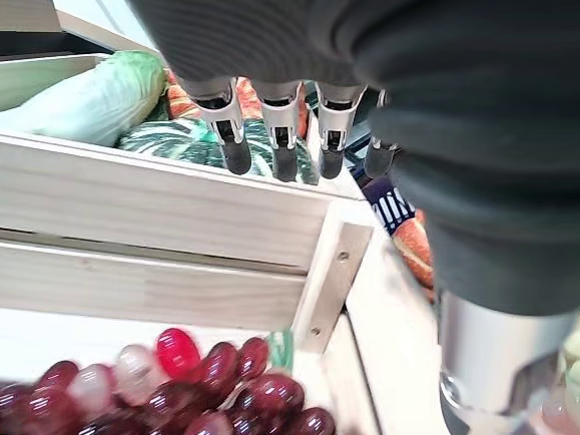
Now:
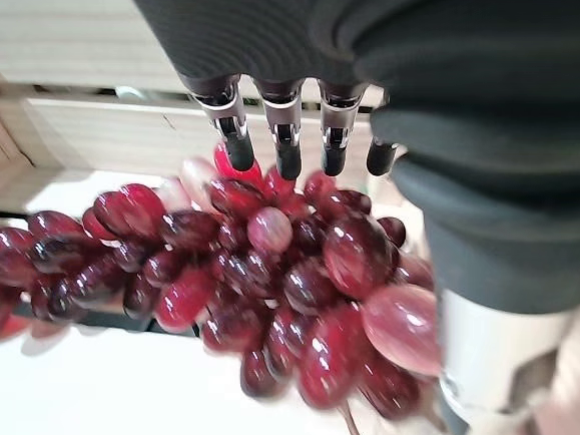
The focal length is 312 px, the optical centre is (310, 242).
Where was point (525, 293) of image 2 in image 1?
on the gripper
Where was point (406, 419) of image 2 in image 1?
out of view
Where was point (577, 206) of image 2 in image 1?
on the gripper
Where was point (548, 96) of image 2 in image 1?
on the gripper
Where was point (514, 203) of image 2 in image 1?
on the gripper
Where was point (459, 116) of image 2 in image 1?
on the gripper
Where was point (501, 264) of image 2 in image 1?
on the gripper
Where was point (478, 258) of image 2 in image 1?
on the gripper
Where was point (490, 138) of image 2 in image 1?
on the gripper
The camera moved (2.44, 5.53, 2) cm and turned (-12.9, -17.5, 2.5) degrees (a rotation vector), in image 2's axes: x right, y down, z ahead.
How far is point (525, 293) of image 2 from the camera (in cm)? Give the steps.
In image 1: it moves with the camera, so can't triangulate
Depth ~ 6.1 cm
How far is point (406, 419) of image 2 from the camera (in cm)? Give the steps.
In image 1: out of view, so can't triangulate
Depth ~ 11.5 cm
